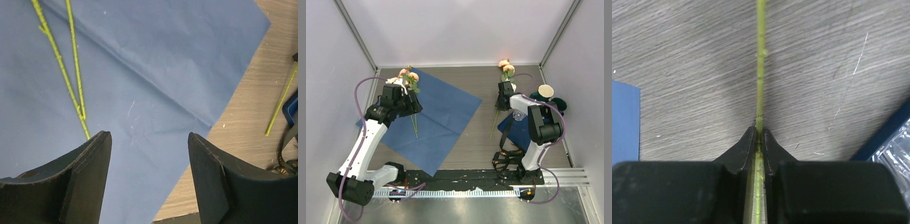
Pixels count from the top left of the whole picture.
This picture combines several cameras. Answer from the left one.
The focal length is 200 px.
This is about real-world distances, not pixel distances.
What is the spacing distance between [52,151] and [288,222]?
0.335 metres

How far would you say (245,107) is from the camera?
17.41 inches

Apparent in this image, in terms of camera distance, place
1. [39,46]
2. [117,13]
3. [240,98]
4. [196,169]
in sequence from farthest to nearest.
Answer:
[240,98] → [117,13] → [39,46] → [196,169]

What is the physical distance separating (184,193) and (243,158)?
16.3cm

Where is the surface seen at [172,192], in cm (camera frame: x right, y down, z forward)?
(4.7, 16.3, 40.8)

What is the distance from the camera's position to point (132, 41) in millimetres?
339

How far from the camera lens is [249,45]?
1.382 feet

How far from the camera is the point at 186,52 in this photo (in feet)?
1.227

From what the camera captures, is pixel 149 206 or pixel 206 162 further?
pixel 149 206

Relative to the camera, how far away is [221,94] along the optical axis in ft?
1.357

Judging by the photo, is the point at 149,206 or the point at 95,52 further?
the point at 149,206

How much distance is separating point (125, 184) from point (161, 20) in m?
0.300

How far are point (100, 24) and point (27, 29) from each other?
0.105 metres

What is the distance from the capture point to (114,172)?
1.188ft

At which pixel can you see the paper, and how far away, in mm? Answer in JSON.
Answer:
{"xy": [158, 62], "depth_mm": 360}

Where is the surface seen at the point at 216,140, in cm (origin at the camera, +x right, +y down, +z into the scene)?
(14.4, 6.0, 42.8)

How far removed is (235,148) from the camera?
17.66 inches

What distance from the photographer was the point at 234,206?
0.223ft
